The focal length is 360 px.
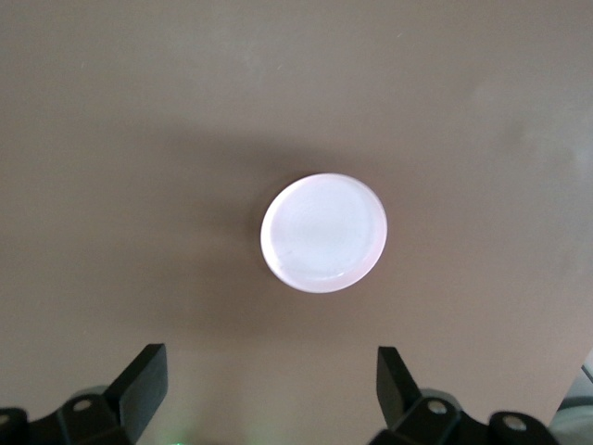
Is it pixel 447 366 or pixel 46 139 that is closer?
pixel 46 139

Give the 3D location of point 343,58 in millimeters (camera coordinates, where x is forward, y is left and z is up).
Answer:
(461, -57, 213)

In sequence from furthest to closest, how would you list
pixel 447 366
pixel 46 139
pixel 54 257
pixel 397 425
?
pixel 447 366 → pixel 54 257 → pixel 46 139 → pixel 397 425

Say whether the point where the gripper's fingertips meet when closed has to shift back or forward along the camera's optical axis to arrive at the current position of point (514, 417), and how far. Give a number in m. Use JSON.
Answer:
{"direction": "back", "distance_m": 0.067}

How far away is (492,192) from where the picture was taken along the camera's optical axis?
1.775 feet

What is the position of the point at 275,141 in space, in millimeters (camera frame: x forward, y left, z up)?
(486, 32, 112)

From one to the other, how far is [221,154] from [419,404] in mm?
429

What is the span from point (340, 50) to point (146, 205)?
0.331m

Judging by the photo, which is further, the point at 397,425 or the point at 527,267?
the point at 527,267

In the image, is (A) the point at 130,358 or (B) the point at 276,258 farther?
(A) the point at 130,358

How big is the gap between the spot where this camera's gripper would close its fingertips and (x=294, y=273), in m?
0.378

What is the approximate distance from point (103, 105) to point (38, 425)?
0.439m

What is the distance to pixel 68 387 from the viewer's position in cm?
57.4

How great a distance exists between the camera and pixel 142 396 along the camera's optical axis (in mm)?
127

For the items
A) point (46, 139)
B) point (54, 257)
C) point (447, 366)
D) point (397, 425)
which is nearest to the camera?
point (397, 425)

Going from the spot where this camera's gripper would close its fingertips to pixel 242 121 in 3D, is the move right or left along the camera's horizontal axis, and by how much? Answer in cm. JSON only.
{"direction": "left", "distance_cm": 6.4}

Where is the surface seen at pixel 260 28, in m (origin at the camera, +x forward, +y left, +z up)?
(0.440, 0.047, 0.242)

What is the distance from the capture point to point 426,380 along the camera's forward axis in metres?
0.642

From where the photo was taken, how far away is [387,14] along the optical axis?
0.449 meters

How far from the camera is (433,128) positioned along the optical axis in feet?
1.643

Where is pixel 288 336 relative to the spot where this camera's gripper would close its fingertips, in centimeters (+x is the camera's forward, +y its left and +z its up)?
(42.1, 0.6, -12.3)

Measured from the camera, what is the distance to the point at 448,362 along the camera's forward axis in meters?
0.634

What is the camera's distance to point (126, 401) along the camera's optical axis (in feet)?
0.379

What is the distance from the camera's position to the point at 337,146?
1.629 ft

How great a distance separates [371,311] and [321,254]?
13.6 centimetres

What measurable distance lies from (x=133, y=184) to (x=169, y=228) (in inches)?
2.97

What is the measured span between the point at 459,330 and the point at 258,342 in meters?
0.344
